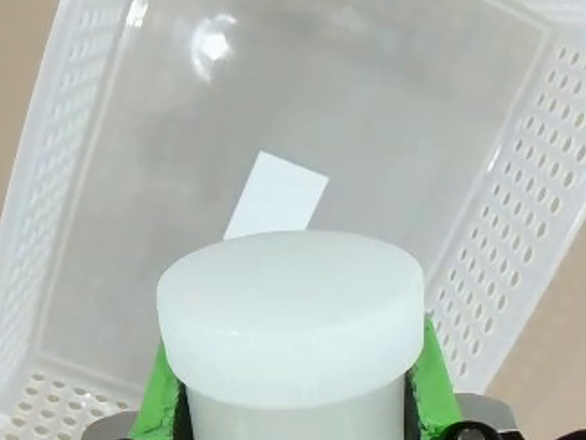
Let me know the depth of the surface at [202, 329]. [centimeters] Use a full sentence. The z-distance from the camera to the surface at [202, 329] is 11.7 cm.
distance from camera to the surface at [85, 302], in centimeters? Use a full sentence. From the viewpoint of this photo, the surface at [85, 302] is 32.4 cm away.
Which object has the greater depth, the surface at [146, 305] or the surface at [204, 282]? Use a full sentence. Comparing the surface at [204, 282] and the surface at [146, 305], the more distant object is the surface at [146, 305].
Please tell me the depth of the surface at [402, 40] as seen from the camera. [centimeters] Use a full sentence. From where the picture was taken, the surface at [402, 40] is about 28.6 cm away.
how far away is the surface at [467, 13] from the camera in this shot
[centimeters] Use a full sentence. The surface at [467, 13] appears at a camera distance of 28.1 cm.
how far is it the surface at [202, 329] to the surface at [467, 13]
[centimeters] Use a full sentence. The surface at [467, 13] lies at a distance from the surface at [202, 329] of about 22.2 cm.
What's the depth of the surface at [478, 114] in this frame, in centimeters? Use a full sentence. In this image, the depth of the surface at [478, 114] is roughly 30.1 cm.
